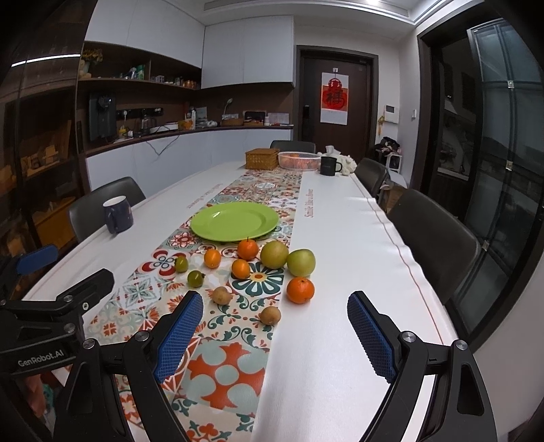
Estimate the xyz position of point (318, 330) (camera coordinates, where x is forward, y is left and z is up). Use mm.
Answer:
(262, -59, -132)

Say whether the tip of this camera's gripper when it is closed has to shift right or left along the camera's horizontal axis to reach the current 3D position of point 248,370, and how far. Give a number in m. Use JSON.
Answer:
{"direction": "left", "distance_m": 0.032}

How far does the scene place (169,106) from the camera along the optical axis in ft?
5.830

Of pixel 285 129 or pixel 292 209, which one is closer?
pixel 292 209

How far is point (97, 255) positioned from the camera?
38.1 centimetres

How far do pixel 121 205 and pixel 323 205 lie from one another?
618 mm

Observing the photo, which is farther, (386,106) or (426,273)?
(386,106)

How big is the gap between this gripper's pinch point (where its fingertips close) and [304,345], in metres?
0.159

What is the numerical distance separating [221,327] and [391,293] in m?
0.286

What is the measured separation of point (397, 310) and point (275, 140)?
1.581 m

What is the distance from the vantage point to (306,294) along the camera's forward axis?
293 millimetres

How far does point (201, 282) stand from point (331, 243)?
0.290m

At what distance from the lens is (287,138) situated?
2034 mm

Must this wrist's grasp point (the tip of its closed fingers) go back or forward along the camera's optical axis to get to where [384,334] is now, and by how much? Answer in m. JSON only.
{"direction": "back", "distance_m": 0.057}

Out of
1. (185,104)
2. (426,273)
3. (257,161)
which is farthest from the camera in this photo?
(185,104)

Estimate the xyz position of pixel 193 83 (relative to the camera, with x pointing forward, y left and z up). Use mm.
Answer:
(1835, 948, 1755)

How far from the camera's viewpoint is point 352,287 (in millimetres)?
337

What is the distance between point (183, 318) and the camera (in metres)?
0.088

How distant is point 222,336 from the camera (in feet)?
0.815

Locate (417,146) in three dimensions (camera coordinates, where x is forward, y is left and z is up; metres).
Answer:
(1.515, -1.343, 0.827)

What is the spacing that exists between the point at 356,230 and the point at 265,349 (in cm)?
39.8

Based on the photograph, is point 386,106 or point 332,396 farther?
point 386,106

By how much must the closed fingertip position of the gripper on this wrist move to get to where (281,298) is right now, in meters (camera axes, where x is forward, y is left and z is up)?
(0.187, -0.009, -0.064)

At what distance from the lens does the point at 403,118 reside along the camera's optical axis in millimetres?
1778

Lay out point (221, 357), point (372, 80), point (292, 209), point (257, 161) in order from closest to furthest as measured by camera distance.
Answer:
point (221, 357) < point (292, 209) < point (257, 161) < point (372, 80)

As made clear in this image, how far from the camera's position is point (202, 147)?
1.941m

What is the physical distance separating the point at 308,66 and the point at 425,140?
1.633m
